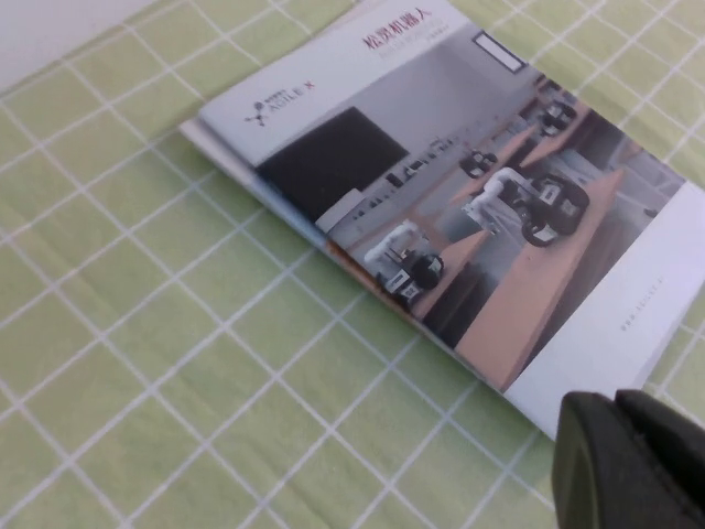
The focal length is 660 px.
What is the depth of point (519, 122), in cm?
47.3
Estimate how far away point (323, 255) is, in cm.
41.2
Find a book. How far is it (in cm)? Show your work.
Location: (480, 198)
Endpoints: (298, 48), (666, 346)
Apparent size = √((666 − 298)² + (346 − 48)²) = 474 px
Physical size ≈ 31.8 cm
Depth = focal length × physical size / apparent size = 660 × 31.8 / 474 = 44.3 cm
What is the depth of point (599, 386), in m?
0.374
